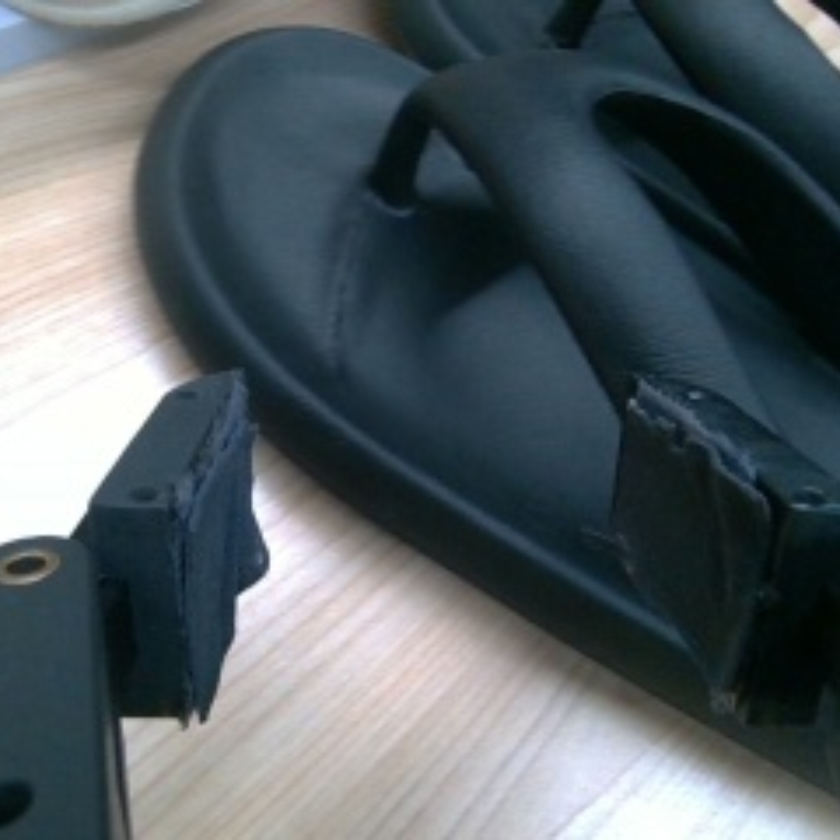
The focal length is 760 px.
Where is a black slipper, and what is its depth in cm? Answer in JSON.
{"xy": [439, 306], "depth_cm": 17.7}
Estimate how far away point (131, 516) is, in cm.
7.1
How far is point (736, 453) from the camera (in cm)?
7.8
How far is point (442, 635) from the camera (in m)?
0.16
